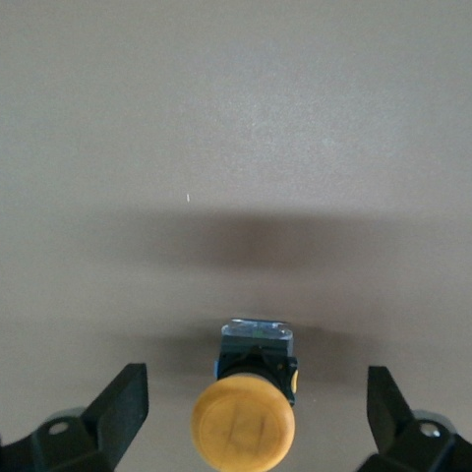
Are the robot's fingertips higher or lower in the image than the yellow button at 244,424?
higher

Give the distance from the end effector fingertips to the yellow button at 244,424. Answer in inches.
1.3

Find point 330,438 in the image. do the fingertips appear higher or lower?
higher

